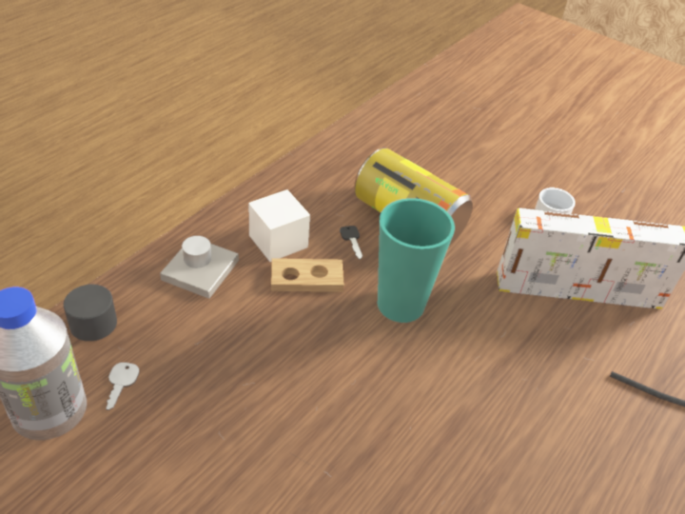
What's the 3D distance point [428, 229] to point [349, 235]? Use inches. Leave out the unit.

5.1

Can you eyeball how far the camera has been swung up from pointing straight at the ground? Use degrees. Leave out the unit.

46

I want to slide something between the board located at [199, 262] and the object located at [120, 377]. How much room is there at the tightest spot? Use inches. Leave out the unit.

4.0

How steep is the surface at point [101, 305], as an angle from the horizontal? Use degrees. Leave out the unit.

1

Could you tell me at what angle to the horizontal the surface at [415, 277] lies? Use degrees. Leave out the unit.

85

